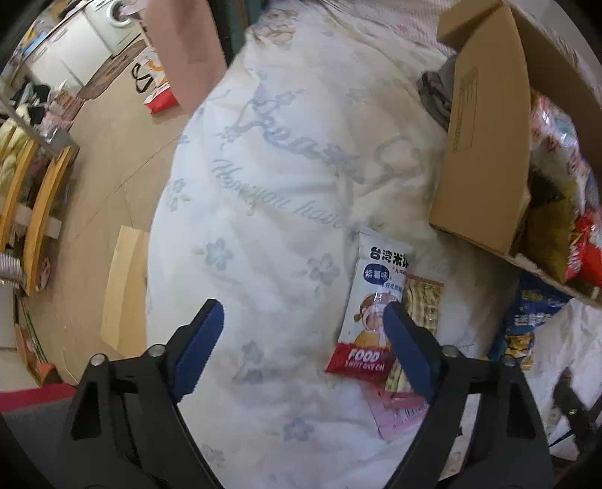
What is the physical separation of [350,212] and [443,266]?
0.287 ft

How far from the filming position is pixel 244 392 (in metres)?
0.136

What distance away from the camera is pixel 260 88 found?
0.655 feet

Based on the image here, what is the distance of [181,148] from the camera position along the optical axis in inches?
7.96

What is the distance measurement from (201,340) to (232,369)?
78 millimetres

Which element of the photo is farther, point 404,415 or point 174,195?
point 174,195

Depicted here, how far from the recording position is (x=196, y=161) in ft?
0.612

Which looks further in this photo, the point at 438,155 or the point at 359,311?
the point at 438,155

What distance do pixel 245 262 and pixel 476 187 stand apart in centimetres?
16.1

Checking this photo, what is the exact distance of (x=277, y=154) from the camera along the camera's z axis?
0.585 ft

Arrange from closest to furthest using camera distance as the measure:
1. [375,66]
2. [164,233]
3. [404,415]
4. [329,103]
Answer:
1. [404,415]
2. [164,233]
3. [329,103]
4. [375,66]

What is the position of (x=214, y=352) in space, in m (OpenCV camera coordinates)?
(-0.063, 0.079, 0.143)

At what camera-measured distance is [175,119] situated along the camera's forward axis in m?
0.761

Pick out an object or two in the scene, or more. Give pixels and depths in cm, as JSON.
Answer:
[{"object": "white flowered quilt", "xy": [282, 188], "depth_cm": 17.1}, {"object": "tan checked bar", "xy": [425, 301], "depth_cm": 14.5}, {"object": "pink packet", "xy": [399, 414], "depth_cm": 12.9}]

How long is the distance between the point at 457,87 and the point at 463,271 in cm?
16.2

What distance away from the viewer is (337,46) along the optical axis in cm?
22.5

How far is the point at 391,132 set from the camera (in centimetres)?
18.6

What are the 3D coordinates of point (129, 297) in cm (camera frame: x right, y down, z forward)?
(-45.1, 14.7, 46.5)
